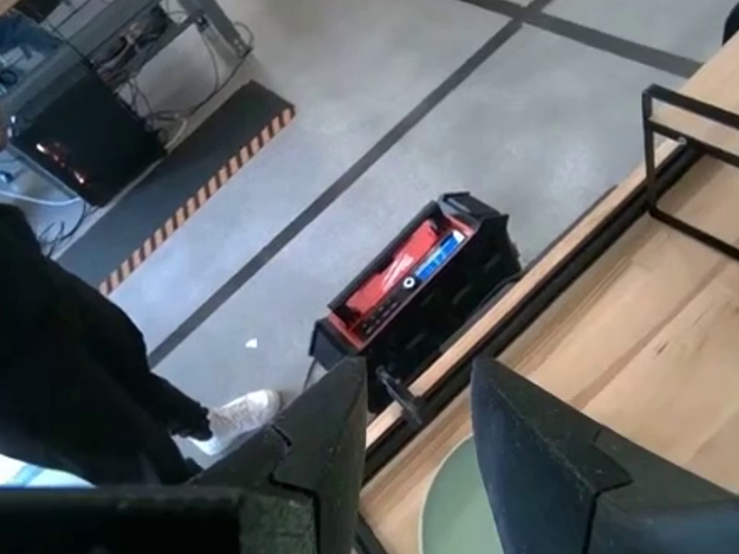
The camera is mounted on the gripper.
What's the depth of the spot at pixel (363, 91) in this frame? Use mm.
2404 millimetres
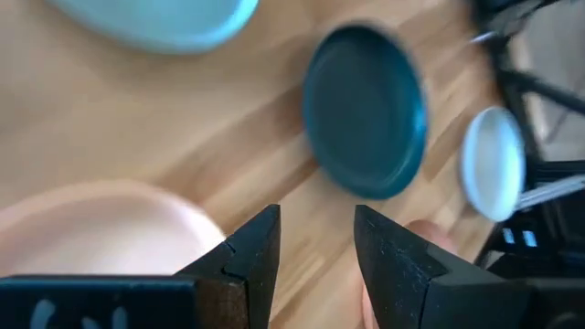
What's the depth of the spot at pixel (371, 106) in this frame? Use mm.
361 millimetres
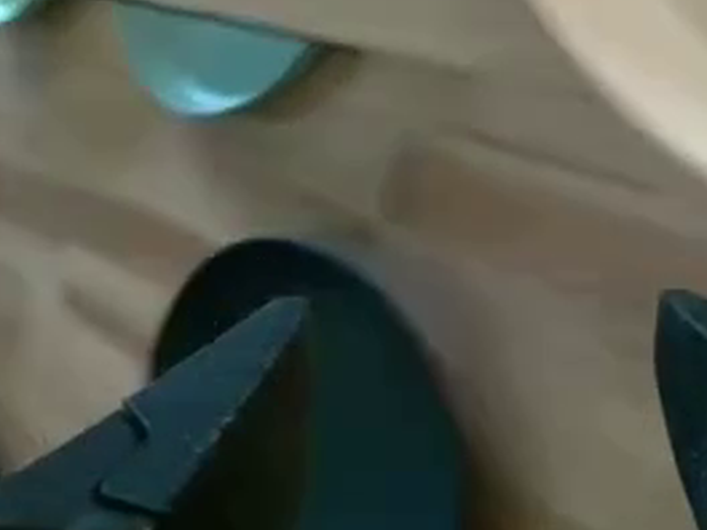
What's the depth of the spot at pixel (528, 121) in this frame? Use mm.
331 millimetres
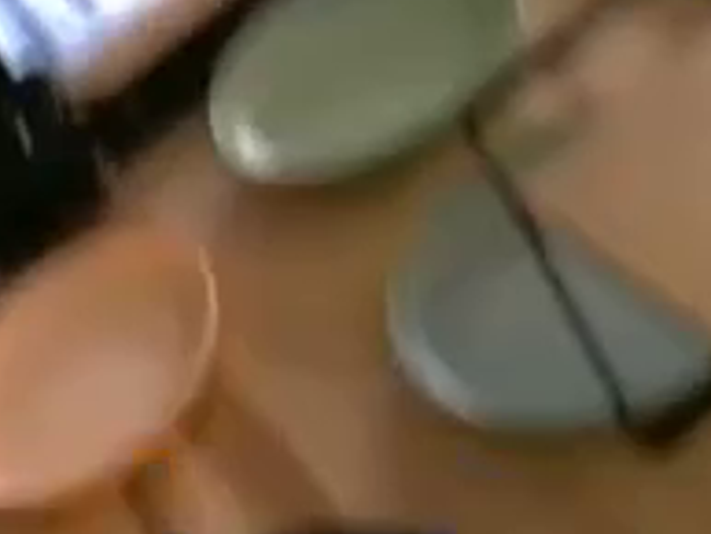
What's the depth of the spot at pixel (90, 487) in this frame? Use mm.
615 millimetres
